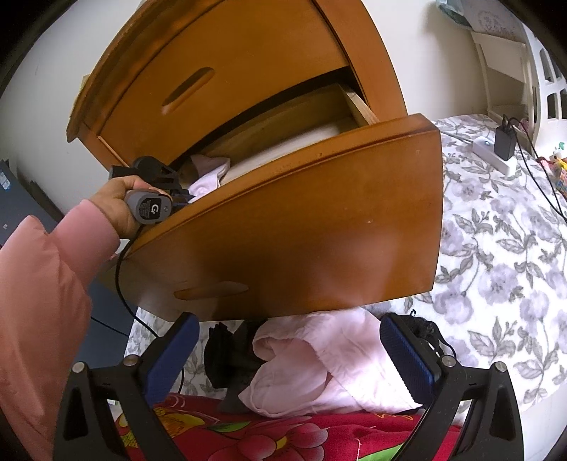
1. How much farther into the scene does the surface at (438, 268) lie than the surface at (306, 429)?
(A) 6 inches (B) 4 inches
(A) 6 inches
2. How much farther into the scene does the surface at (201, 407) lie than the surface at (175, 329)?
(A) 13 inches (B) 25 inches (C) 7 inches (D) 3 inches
(D) 3 inches
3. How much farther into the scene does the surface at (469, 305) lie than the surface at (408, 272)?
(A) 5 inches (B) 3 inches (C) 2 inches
(B) 3 inches
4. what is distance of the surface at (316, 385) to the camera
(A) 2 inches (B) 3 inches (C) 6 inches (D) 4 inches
(C) 6 inches
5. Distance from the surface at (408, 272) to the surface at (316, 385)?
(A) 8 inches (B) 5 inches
(B) 5 inches
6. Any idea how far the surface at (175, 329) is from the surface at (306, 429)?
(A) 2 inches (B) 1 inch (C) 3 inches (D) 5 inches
(D) 5 inches
